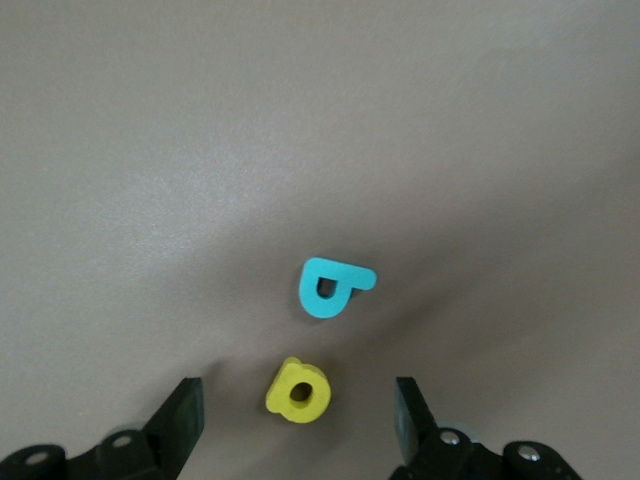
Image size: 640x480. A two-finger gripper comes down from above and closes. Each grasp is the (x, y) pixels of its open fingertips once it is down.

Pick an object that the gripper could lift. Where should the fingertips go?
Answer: [[291, 329], [380, 245]]

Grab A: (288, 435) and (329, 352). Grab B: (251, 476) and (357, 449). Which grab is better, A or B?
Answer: A

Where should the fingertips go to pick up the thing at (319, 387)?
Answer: [[240, 398], [350, 382]]

